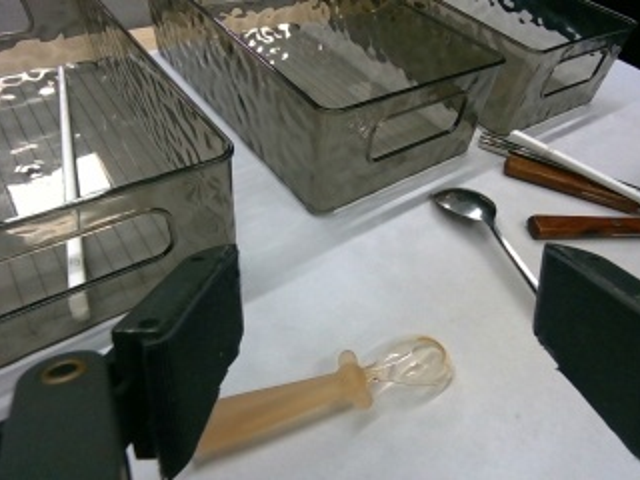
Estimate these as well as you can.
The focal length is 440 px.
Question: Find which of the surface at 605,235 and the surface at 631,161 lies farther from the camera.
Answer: the surface at 631,161

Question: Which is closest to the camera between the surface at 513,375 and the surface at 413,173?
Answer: the surface at 513,375

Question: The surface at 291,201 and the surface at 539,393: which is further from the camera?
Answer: the surface at 291,201

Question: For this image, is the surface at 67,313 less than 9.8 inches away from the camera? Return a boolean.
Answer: true

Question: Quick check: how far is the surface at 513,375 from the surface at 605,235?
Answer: 5.3 inches

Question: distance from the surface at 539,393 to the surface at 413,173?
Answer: 6.5 inches

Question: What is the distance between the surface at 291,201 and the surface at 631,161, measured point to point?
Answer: 11.5 inches

